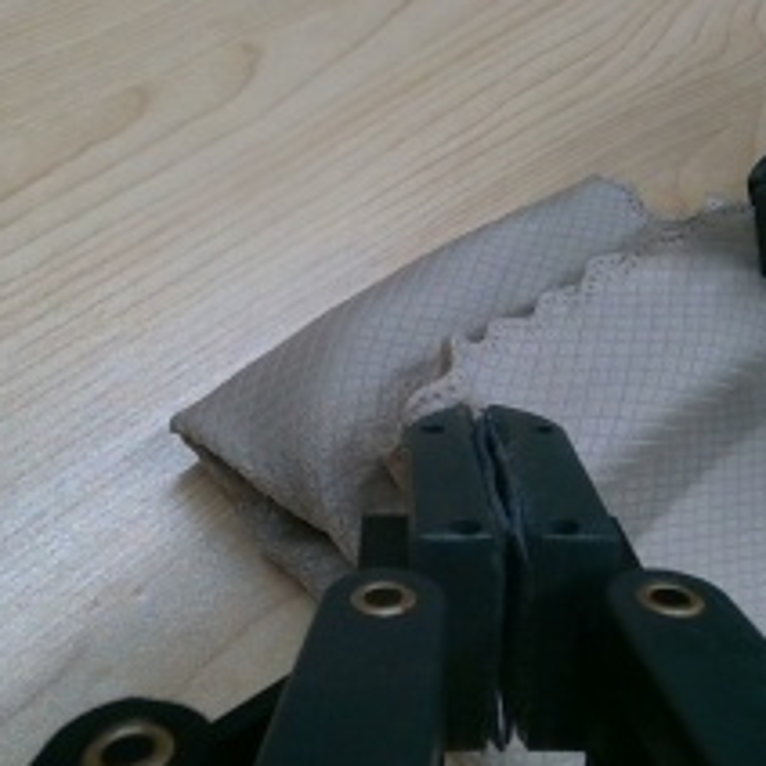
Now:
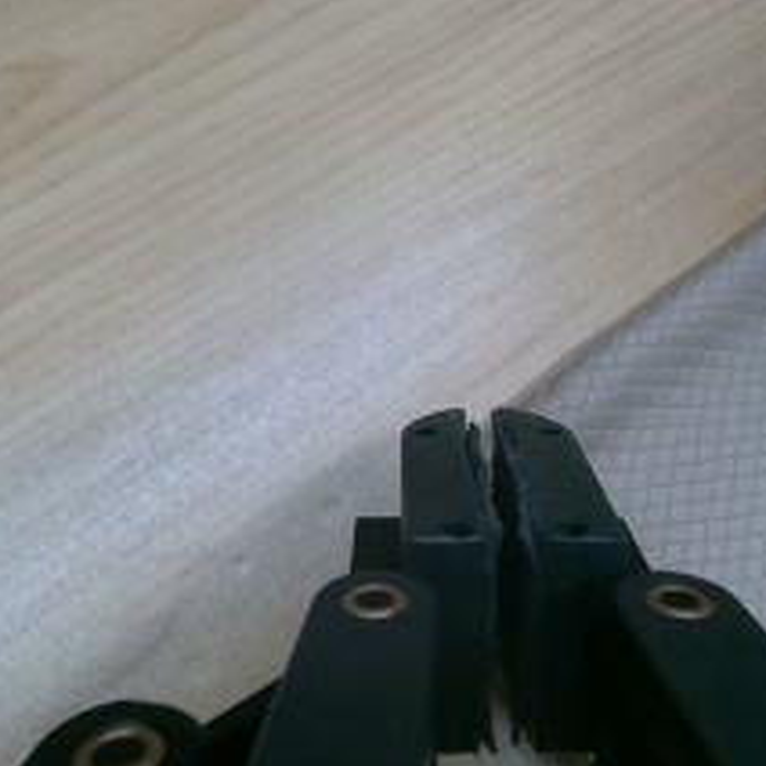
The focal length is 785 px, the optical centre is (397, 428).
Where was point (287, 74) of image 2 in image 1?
[164, 179]
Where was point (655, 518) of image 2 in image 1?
hidden
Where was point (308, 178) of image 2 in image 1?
[186, 269]
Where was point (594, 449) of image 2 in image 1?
hidden
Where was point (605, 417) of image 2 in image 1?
hidden
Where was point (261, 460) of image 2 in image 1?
[154, 508]
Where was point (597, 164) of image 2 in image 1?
[428, 252]
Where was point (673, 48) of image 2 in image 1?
[488, 155]
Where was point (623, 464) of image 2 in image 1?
hidden
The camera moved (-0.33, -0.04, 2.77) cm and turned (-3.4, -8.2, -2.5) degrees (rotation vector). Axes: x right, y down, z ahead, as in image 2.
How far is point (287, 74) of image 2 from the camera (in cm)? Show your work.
Match in image 1: (164, 179)
Lens distortion: small
Corrected for the turn = (164, 179) rotated by (3.4, 8.2, 2.5) degrees = (290, 128)
Parallax in y = 128 - 74 = 54 px
Pixels from centre = 128 - 428 = -300 px
Depth = (focal length * move down - pixels from centre * move ahead) / parallax = (785 * (-0.04) - (-300) * 2.77) / 54 = (-31.4 - (-831)) / 54 = 799.6 / 54 = 14.8 cm
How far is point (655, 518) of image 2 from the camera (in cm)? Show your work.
Match in image 1: hidden, so can't triangulate
Depth by eye: about 10.1 cm
